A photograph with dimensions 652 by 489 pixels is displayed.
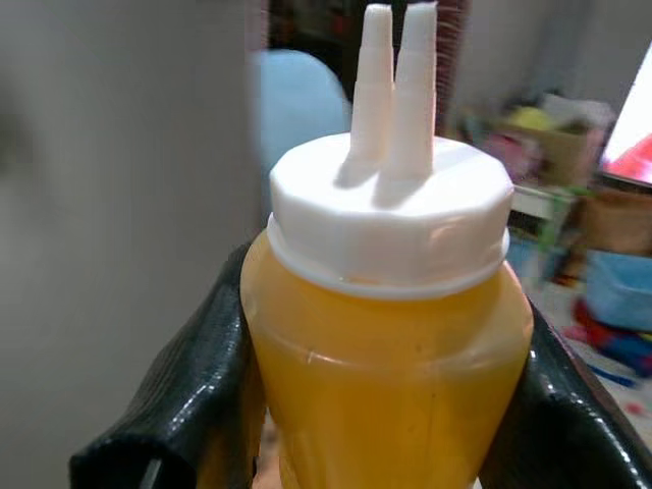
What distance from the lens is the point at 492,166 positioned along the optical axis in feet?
0.216

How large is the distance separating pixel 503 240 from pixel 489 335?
14 mm

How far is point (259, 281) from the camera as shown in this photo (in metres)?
0.065

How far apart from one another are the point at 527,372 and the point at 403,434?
20 mm

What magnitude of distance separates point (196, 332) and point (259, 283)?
0.039 ft

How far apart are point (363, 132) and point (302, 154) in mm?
12

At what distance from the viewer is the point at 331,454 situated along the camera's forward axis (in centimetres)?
6.5

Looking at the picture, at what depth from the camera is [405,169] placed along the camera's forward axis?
0.061 meters

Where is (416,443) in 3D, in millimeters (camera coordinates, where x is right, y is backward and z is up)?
(14, -61, -31)

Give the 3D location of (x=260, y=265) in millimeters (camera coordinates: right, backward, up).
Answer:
(-10, -67, -4)

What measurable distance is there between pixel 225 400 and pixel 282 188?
0.031 metres

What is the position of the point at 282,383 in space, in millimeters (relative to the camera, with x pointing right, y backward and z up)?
(-6, -63, -22)

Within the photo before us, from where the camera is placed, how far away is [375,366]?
0.055m

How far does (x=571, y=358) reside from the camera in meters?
0.060

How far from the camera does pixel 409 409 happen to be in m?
0.058

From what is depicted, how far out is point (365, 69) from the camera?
2.46 inches

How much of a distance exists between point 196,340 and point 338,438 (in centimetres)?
2.6

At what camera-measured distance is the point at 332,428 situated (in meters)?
0.062
